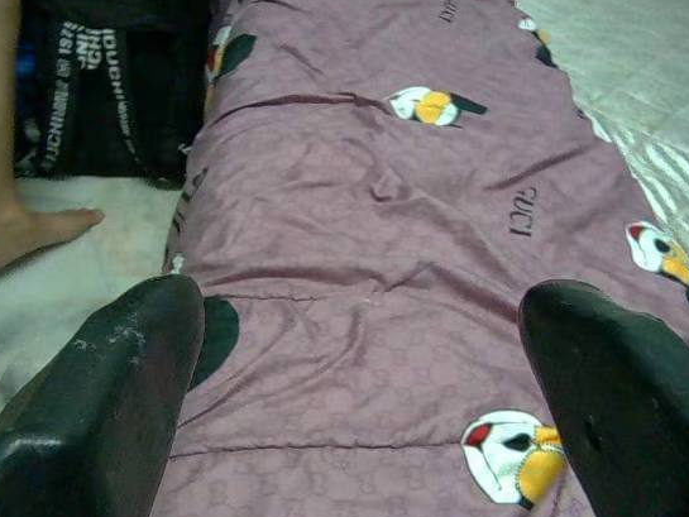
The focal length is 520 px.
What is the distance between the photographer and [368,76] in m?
0.69

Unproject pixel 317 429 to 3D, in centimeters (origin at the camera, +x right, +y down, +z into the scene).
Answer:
(-1.8, 11.8, 35.3)

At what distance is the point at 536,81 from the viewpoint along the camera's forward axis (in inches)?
29.09

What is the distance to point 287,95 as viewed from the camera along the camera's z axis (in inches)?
25.08

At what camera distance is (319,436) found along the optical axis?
34.9cm

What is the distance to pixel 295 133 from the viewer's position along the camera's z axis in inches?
23.17

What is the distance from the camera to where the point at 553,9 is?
101.1cm

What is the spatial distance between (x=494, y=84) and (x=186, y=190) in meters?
0.45

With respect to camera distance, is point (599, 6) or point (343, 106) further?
point (599, 6)

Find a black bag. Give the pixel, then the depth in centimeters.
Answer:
(115, 95), 94.7 centimeters

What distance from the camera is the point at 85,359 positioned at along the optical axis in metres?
0.06

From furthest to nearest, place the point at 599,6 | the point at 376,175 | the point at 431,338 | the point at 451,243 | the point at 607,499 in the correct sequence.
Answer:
1. the point at 599,6
2. the point at 376,175
3. the point at 451,243
4. the point at 431,338
5. the point at 607,499

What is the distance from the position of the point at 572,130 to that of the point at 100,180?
90.3 cm

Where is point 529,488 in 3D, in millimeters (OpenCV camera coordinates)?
(121, 151, 334)

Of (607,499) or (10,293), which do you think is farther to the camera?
(10,293)

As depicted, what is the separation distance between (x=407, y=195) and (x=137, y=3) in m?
0.71

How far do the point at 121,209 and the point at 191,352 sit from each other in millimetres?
1029

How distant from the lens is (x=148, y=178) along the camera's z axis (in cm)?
109.7
